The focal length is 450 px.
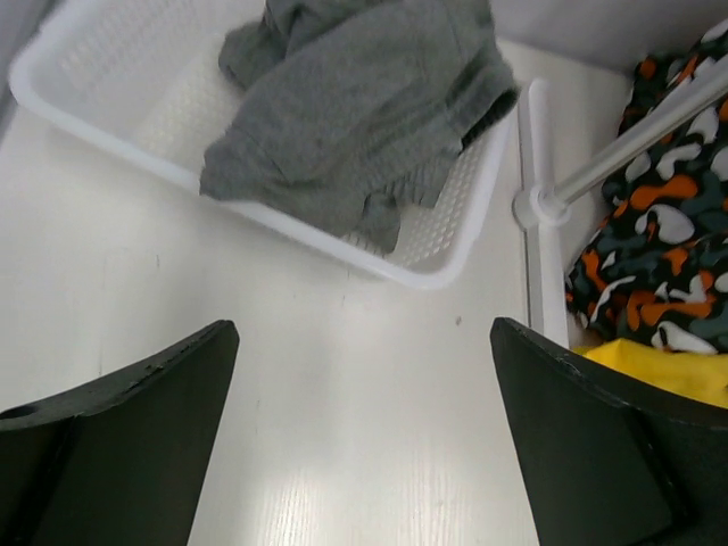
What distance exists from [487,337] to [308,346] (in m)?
0.175

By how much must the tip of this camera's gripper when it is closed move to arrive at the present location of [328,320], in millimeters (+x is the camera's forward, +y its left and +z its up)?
(249, 30, -27)

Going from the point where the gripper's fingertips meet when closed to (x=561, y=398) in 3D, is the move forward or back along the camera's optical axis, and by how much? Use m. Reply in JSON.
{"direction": "back", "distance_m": 0.052}

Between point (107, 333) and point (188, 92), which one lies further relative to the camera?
point (188, 92)

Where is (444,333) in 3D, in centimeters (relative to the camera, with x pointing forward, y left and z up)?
(42.3, -7.6, -6.1)

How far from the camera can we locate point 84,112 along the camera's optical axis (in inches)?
13.77

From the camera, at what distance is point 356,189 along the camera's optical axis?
383mm

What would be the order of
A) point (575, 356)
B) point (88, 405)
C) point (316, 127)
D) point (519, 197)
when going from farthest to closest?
point (519, 197) > point (316, 127) > point (575, 356) > point (88, 405)

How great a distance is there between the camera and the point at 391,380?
1.293 ft

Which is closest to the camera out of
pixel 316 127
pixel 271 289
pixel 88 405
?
pixel 88 405

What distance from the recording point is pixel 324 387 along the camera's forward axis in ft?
1.237

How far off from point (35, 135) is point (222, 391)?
384 millimetres

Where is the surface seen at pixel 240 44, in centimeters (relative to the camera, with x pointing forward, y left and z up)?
(42.1, 11.7, 21.3)

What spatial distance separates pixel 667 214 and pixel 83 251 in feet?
1.807

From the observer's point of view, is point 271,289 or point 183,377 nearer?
point 183,377

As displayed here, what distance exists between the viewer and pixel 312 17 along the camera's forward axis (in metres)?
0.328

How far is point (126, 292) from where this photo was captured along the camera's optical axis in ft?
1.193

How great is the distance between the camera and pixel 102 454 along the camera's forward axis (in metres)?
0.075

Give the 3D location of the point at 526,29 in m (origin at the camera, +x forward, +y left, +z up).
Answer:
(0.592, -0.218, 0.322)

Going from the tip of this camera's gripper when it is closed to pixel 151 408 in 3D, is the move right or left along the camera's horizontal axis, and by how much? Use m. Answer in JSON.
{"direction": "left", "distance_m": 0.042}

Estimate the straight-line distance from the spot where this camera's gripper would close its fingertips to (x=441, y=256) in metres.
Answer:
0.215

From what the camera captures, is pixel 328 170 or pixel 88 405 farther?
pixel 328 170

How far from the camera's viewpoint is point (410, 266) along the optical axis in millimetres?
392

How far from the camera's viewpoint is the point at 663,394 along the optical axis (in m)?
0.083

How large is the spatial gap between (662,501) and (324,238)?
27.0 cm

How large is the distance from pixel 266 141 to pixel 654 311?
1.147ft

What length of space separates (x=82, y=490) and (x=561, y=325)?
1.435 ft
